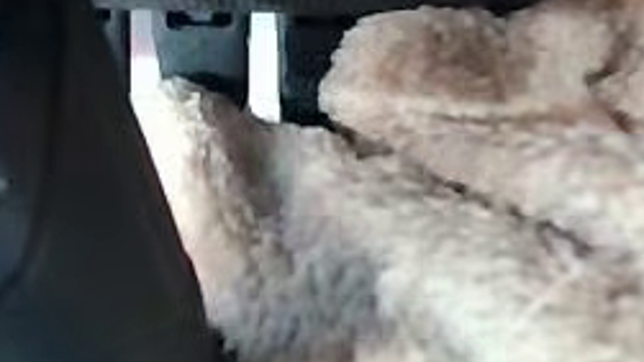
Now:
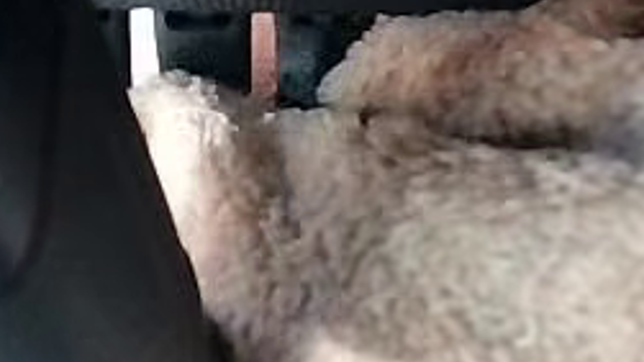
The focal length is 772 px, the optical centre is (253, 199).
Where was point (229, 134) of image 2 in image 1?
moved
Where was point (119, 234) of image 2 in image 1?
on the gripper
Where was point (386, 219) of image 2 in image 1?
moved
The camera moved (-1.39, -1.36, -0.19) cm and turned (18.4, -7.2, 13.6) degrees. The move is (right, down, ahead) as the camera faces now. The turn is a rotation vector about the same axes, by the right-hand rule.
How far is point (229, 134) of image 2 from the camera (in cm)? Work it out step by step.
Match in image 1: it moved, so can't triangulate
Depth by eye ≈ 8.4 cm
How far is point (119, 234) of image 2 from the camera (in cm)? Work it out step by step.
Match in image 1: it moves with the camera, so can't triangulate
Depth by eye ≈ 7.0 cm
